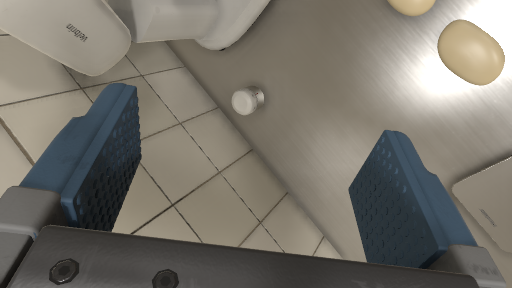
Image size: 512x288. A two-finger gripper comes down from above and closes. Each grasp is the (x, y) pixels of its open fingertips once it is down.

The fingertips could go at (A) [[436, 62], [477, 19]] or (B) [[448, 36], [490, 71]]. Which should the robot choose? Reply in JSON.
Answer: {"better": "A", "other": "too_narrow"}

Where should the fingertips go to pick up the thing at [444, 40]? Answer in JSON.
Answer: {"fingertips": [[446, 73], [495, 30]]}

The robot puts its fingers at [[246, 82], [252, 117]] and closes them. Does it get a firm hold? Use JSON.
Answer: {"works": true}

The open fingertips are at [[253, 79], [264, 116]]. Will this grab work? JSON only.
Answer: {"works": false, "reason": "slips"}

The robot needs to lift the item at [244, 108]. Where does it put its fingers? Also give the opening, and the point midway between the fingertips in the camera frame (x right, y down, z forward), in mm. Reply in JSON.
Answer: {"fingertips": [[241, 84], [255, 115]], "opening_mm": 81, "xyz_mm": [-18, -106, 760]}

